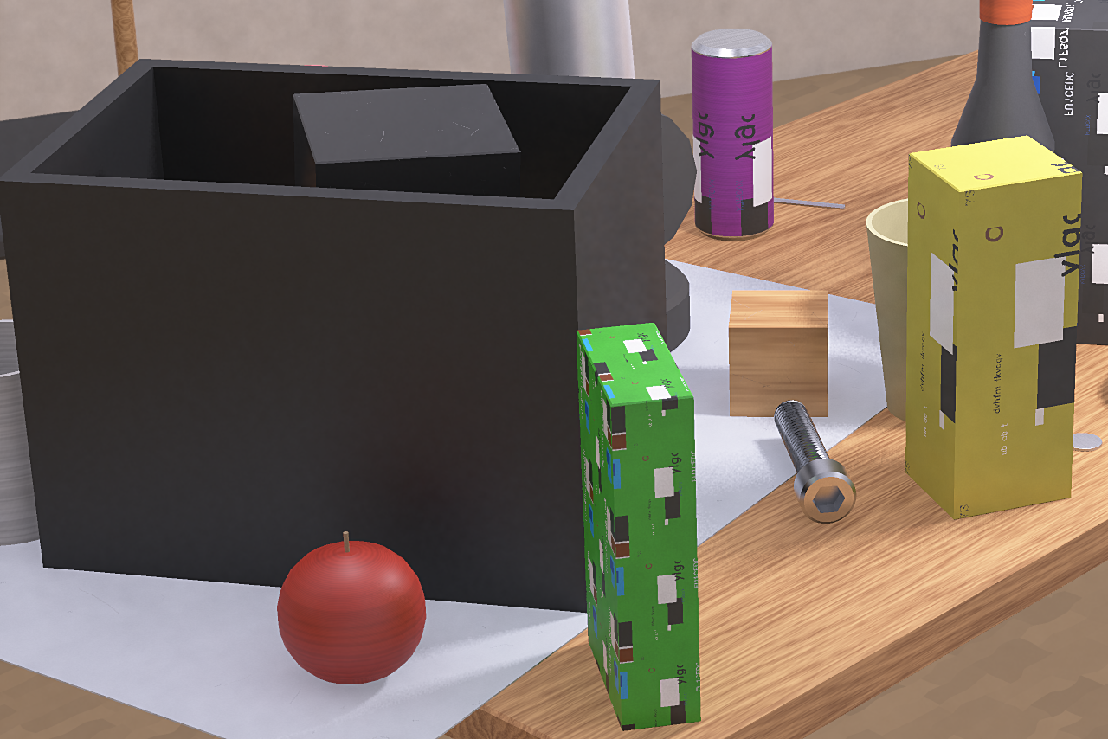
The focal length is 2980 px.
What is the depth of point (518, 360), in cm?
147.6
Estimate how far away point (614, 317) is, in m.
1.538
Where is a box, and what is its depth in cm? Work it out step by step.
Position in the image: (640, 524)
Edge pixels: (633, 324), (649, 727)
Apparent span = sqrt((649 - 633)^2 + (727 - 324)^2) = 403 px
Real span ≈ 19.2 cm
Distance = focal length * real span / apparent span = 2980 * 19.2 / 403 = 142.0 cm
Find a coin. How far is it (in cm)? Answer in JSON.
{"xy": [1085, 442], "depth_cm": 168.3}
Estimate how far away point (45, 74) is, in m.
4.830
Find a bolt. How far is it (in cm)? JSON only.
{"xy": [814, 466], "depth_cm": 160.2}
